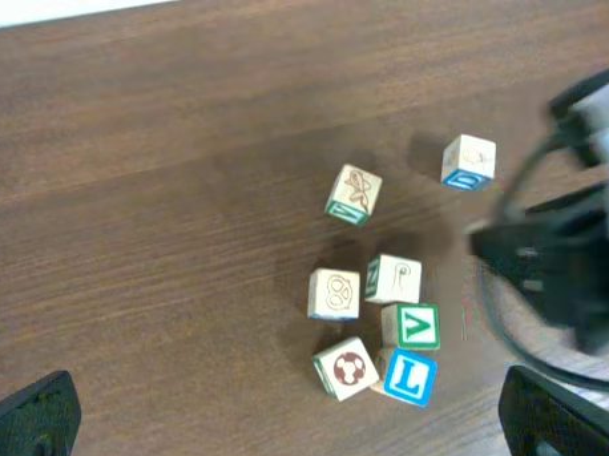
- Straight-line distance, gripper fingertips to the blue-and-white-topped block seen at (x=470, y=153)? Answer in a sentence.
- Measured from the fingertips, the blue-and-white-topped block seen at (x=470, y=153) is 294 mm away.
